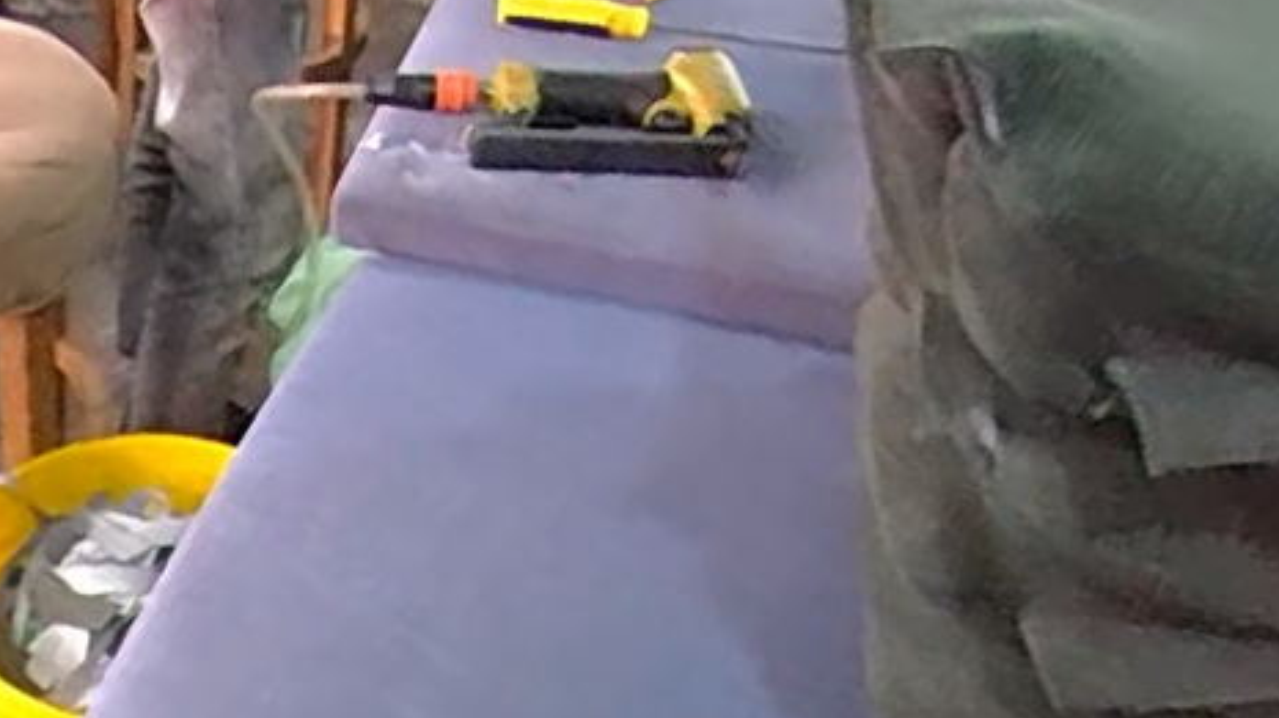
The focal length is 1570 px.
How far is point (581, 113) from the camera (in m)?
1.049
